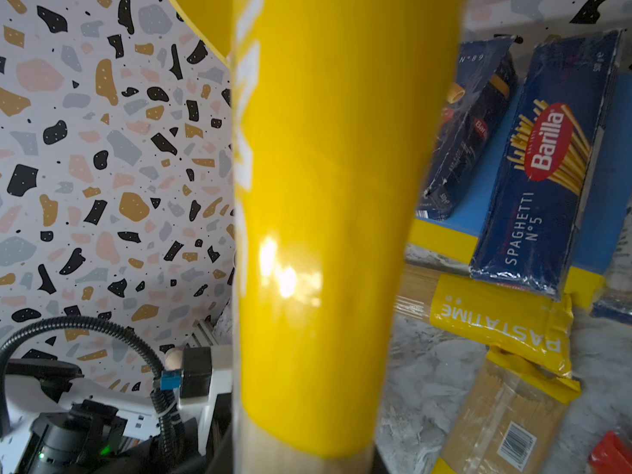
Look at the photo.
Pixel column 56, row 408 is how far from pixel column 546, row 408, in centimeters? 56.7
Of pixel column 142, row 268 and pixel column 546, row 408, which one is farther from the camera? pixel column 142, row 268
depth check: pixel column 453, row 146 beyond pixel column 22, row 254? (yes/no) no
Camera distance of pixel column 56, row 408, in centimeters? 33.0
